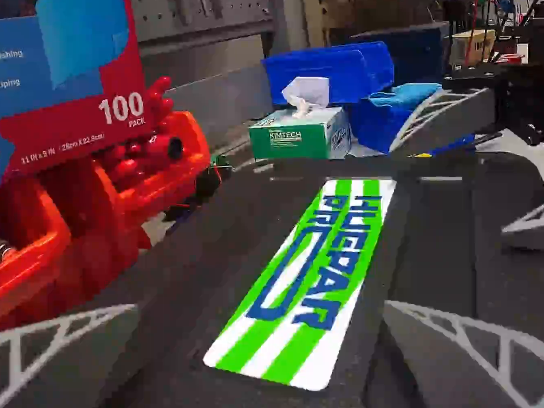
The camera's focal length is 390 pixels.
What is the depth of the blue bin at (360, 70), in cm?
56.8
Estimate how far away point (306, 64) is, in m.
0.600
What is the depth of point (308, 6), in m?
0.964
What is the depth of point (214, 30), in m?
0.584
